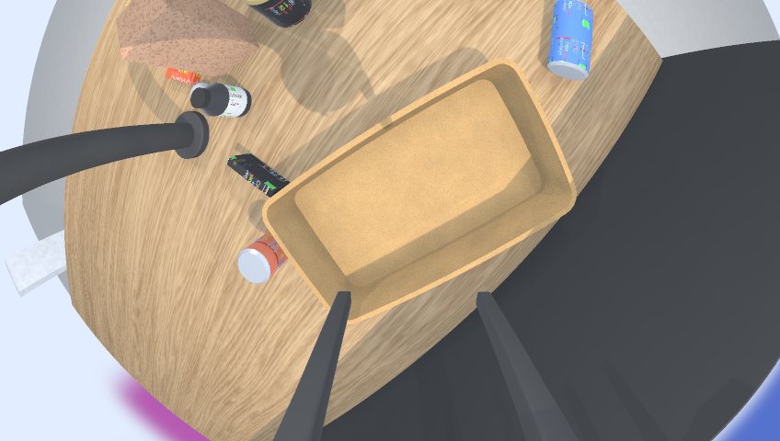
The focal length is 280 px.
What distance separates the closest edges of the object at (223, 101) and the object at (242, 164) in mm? 66 mm
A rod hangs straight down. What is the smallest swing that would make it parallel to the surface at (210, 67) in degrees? 0°
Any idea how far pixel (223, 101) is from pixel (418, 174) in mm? 309 mm
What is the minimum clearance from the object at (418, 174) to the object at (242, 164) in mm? 9 mm
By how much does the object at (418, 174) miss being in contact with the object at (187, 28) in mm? 240 mm
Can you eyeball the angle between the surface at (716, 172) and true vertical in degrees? 0°
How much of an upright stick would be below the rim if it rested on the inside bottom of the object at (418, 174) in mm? 97 mm
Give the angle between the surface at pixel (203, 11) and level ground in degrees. 90°
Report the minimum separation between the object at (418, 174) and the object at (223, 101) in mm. 157 mm
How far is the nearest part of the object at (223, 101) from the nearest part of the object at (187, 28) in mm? 40 mm
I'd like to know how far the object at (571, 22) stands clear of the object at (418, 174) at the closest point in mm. 84 mm
